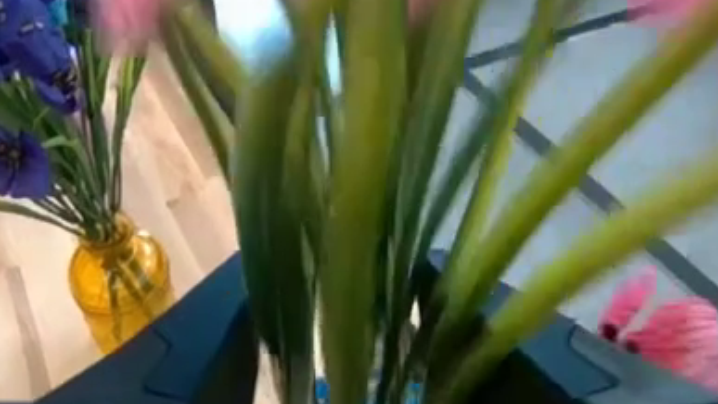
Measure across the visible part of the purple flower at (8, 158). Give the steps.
Physical size ~ 2.0 cm
Edges: (8, 134), (8, 195)
Apparent size = 195 - 134 = 61 px
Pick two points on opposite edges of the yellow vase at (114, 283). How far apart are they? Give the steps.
Physical size ~ 6.2 cm
Edges: (81, 308), (162, 249)
Apparent size = sqrt((162 - 81)**2 + (308 - 249)**2) = 100 px
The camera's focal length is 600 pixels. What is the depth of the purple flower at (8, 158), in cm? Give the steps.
Depth = focal length * physical size / apparent size = 600 * 2.0 / 61 = 19.7 cm
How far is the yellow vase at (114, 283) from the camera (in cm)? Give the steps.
Depth = focal length * physical size / apparent size = 600 * 6.2 / 100 = 37.2 cm
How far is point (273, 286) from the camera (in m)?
0.088
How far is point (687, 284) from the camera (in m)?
1.505
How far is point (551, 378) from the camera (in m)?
0.065
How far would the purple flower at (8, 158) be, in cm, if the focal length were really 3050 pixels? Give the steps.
Depth = focal length * physical size / apparent size = 3050 * 2.0 / 61 = 100.0 cm
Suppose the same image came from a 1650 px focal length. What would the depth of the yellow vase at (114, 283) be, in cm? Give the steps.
Depth = focal length * physical size / apparent size = 1650 * 6.2 / 100 = 102.3 cm
